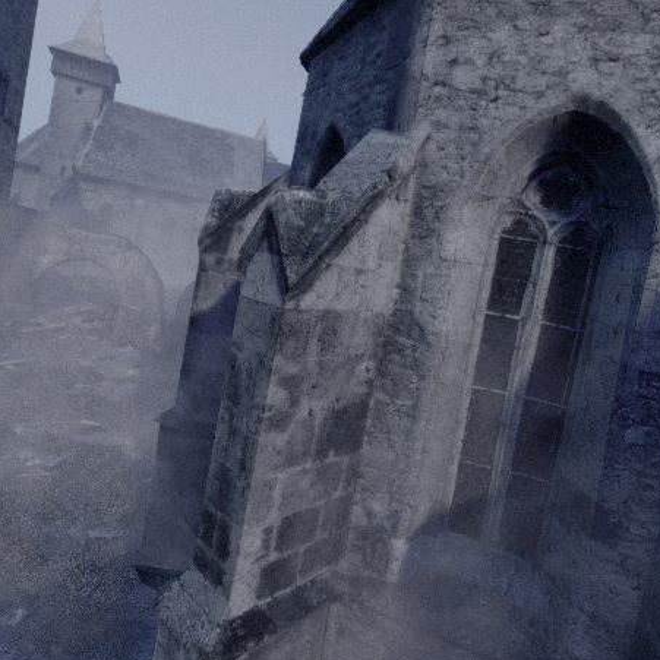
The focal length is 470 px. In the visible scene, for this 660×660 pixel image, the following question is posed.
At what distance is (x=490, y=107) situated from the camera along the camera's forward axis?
336 centimetres

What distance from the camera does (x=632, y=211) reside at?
3.32 meters

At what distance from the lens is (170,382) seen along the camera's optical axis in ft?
48.2

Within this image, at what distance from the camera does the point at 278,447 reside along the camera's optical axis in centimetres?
341

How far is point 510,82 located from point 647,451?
284cm

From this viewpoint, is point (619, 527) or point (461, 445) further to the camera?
point (461, 445)

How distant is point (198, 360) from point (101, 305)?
1762 cm

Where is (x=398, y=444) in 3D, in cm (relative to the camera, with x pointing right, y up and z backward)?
(57, -91, -395)

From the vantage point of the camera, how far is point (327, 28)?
4995 mm

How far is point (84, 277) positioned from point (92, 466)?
24.2m

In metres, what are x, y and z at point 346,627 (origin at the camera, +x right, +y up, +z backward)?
(0.15, -2.40, -4.14)

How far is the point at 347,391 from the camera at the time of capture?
12.4 ft

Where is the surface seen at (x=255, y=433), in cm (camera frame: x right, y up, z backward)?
(-50, -68, -329)

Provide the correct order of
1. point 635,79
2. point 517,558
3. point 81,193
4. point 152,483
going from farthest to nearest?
point 81,193 > point 152,483 > point 517,558 > point 635,79

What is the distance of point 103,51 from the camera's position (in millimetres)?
33645

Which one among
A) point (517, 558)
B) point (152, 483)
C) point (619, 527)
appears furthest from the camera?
point (152, 483)

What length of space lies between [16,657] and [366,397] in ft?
16.7

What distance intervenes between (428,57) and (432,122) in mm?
517

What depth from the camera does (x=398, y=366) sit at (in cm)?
388

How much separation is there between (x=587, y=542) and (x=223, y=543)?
262cm

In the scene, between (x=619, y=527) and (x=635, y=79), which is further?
(x=619, y=527)

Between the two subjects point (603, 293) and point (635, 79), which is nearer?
point (635, 79)

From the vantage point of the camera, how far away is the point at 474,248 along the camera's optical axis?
3.71 meters
